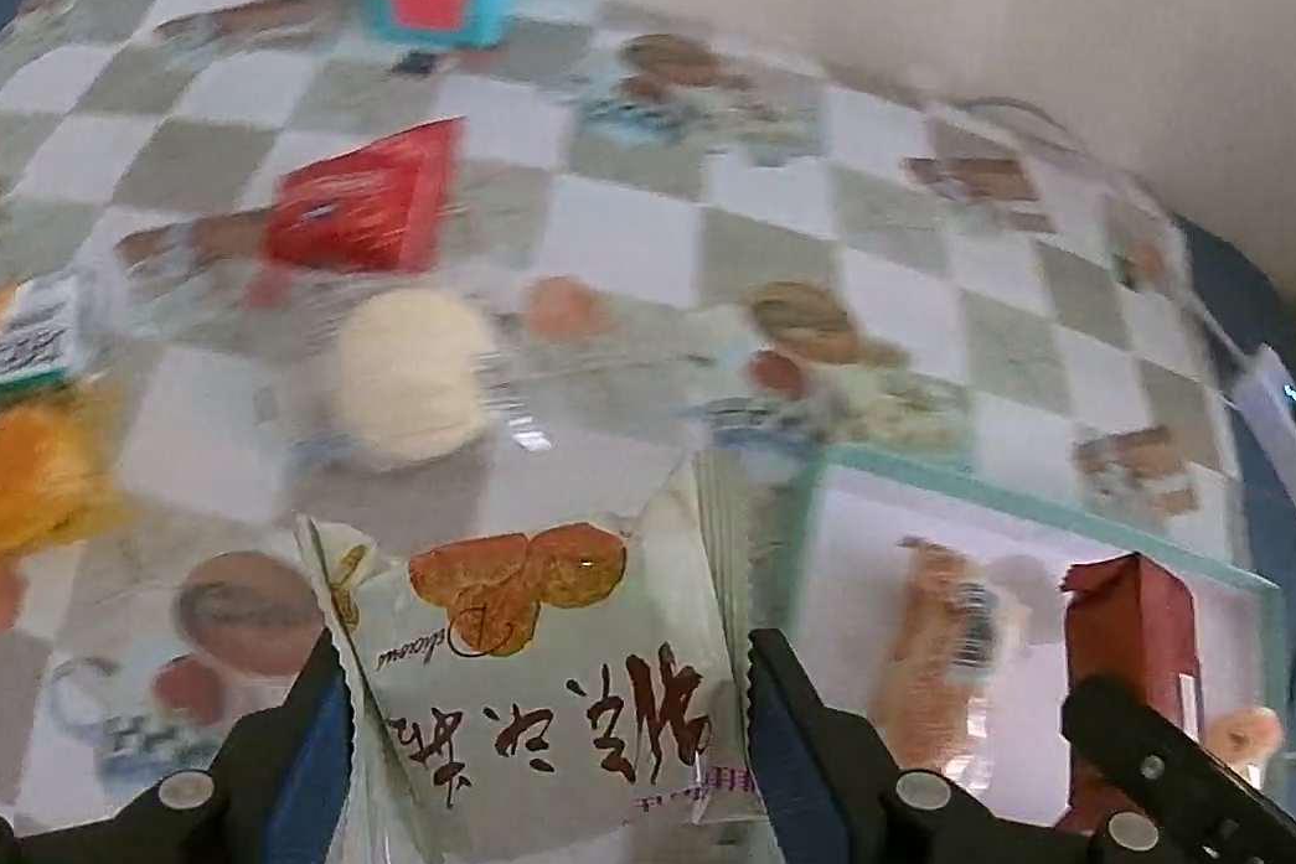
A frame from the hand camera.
Prompt: In the real world, how wide is the round cream pastry at (x=408, y=355)? I need it in cm.
Response: 4.7 cm

Prompt: In this picture, how far from the camera is the round cream pastry at (x=408, y=355)? I need it in cm.
Response: 23.5 cm

